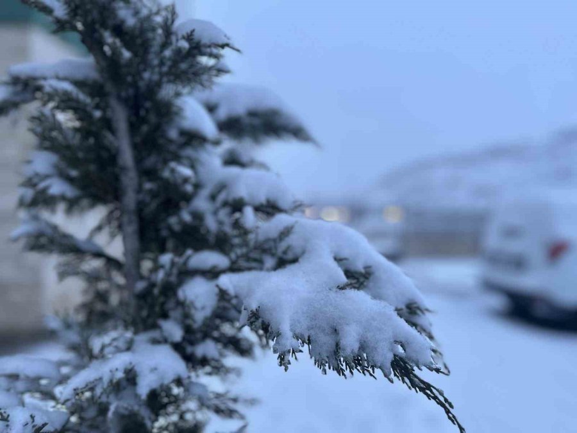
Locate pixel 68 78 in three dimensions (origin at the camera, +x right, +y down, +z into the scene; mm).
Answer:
(-939, -588, 1911)

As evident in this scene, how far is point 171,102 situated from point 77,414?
1.38 m

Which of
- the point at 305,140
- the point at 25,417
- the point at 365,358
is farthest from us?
the point at 305,140

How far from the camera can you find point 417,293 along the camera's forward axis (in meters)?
1.70

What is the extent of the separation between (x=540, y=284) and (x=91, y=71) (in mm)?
6317

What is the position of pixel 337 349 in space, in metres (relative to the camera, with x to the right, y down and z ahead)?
(0.13, 0.36, 1.19)

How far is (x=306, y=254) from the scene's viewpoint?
163cm

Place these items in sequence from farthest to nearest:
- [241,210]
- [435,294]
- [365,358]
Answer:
[435,294]
[241,210]
[365,358]

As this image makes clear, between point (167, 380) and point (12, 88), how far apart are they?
150cm

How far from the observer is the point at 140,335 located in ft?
6.14

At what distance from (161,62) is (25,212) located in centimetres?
125

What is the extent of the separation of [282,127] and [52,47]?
528 cm

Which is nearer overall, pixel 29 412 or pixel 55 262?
pixel 29 412

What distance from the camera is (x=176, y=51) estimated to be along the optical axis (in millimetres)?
1769

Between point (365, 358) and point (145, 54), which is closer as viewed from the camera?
point (365, 358)

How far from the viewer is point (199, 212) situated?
7.00ft

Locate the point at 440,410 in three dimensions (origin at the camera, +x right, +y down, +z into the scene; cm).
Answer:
(154, 197, 455)

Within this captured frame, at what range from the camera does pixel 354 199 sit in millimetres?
14836

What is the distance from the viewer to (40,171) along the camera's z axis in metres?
2.04

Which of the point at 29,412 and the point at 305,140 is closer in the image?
the point at 29,412

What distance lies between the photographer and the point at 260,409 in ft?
14.9

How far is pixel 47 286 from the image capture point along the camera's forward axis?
616cm

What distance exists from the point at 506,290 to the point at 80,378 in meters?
6.98
